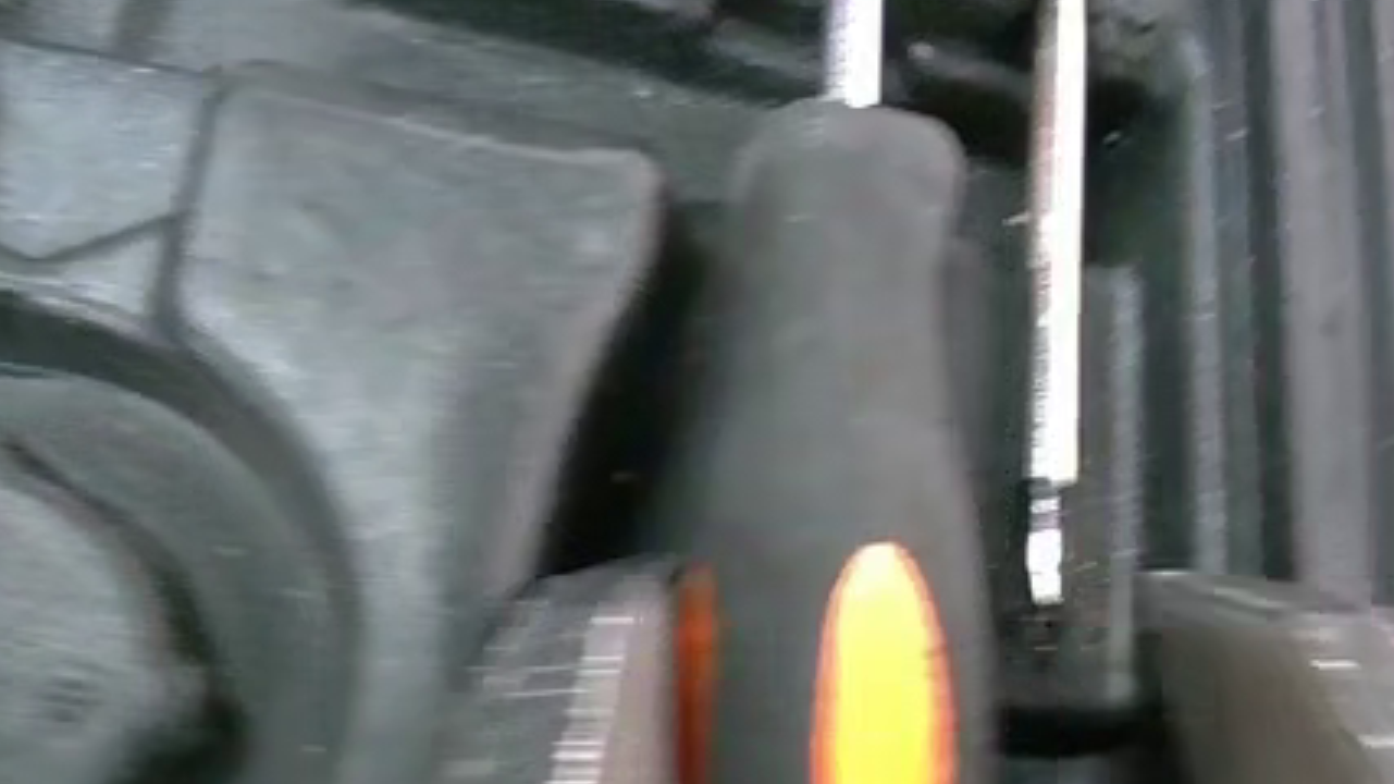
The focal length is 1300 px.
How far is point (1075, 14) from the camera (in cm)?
12.4
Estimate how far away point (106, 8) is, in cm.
10.4
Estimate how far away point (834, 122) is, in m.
0.09
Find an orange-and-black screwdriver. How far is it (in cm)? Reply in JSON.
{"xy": [837, 622], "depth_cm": 8.2}
